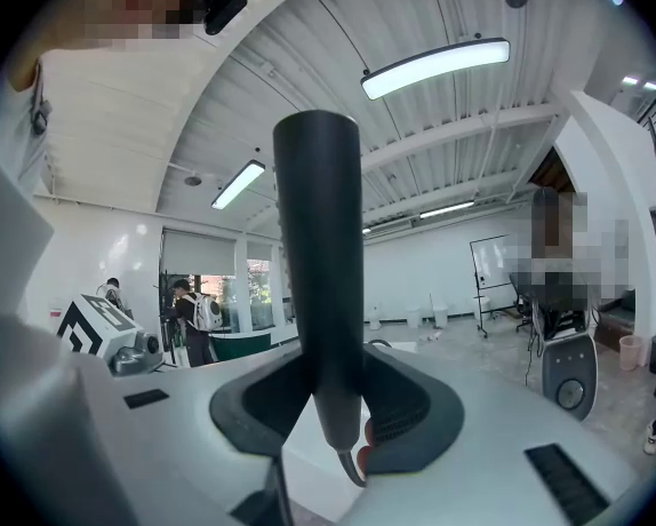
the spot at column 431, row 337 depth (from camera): 281 centimetres
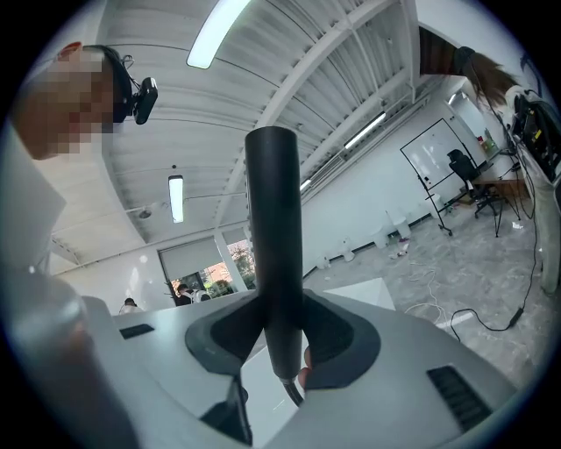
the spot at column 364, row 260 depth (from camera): 297 centimetres
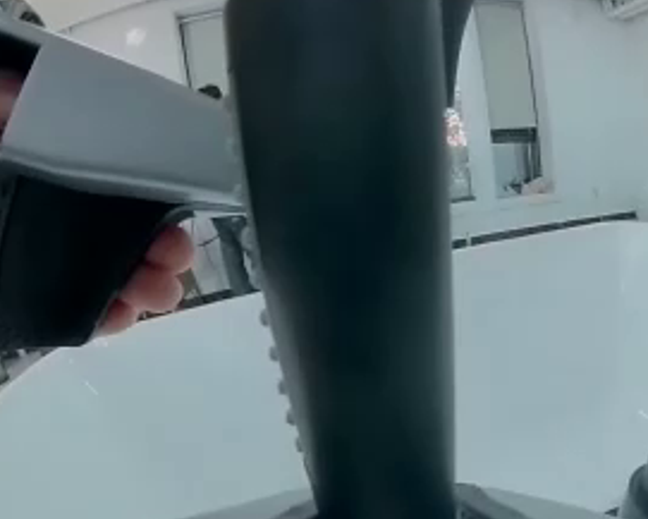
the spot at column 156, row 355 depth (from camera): 94 centimetres
